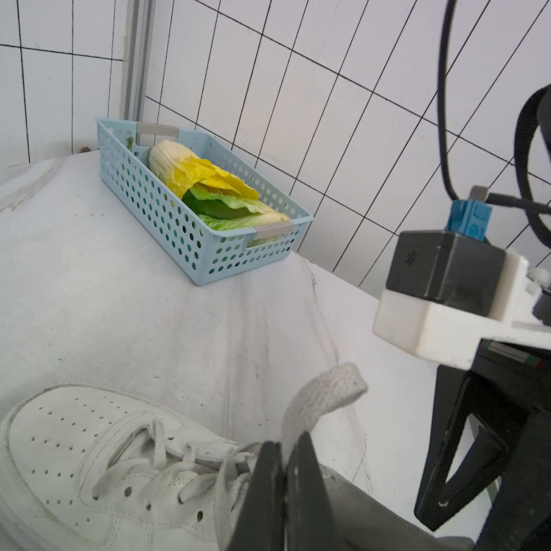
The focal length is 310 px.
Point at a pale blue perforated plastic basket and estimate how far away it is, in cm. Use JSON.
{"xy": [211, 255], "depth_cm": 35.4}
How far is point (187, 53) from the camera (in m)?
0.522
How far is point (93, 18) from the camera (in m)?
0.451
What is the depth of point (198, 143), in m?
0.554
